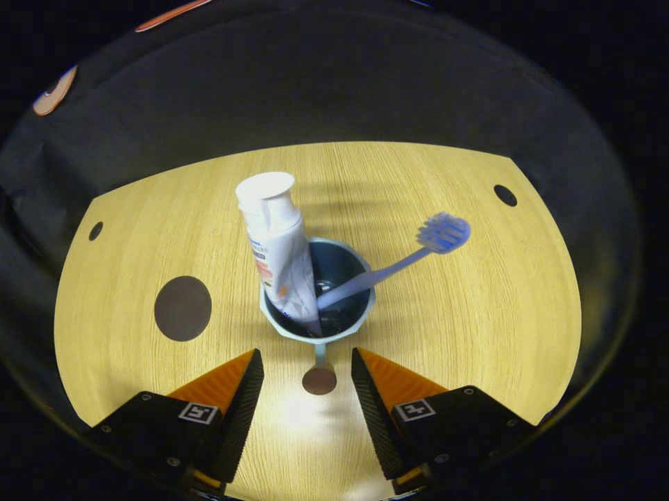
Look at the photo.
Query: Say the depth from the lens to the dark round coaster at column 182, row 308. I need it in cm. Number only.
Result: 22
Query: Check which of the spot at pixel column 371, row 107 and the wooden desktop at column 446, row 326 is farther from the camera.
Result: spot at pixel column 371, row 107
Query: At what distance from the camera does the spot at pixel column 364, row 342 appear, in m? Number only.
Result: 0.22
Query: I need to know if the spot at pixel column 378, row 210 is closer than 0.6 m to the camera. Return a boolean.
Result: True
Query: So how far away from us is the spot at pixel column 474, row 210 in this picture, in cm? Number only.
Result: 31
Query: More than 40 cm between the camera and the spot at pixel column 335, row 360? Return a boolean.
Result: False
